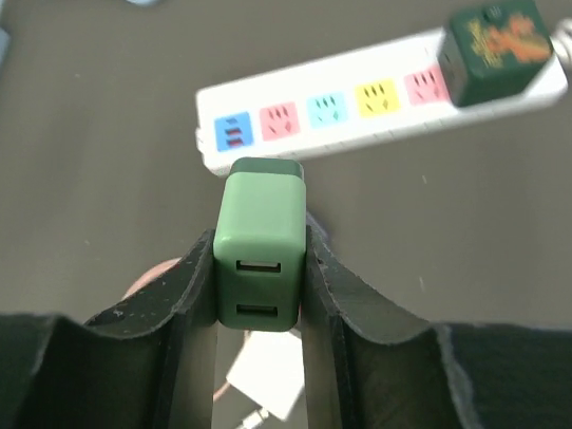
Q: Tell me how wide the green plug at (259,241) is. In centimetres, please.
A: Roughly 2.6 cm.
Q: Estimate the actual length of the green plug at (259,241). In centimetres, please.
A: It's 5.5 cm long.
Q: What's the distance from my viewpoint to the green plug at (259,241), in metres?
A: 0.116 m.
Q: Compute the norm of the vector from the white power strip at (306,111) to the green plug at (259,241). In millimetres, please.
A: roughly 254 mm
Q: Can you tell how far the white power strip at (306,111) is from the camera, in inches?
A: 14.0 in.
